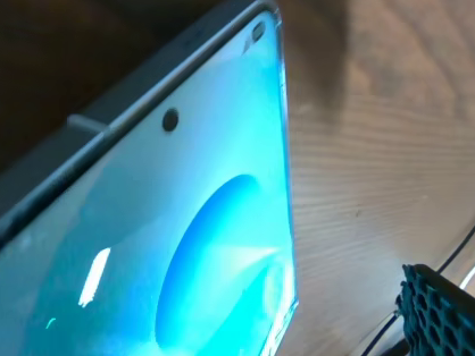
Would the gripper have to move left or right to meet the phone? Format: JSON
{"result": "left"}
